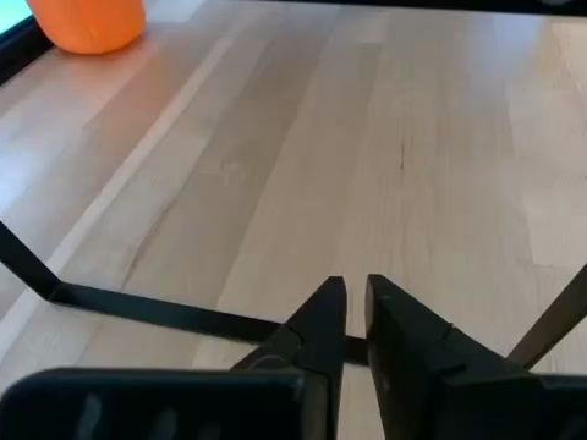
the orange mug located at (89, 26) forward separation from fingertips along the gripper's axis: 262 millimetres
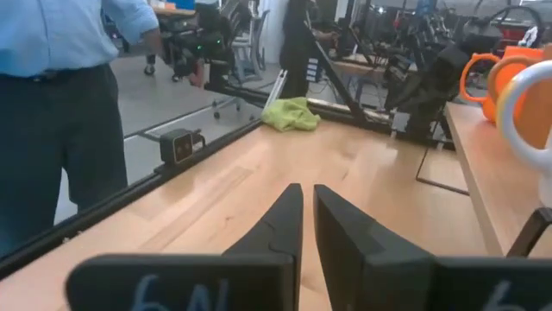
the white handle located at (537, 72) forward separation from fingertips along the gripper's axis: 69 millimetres
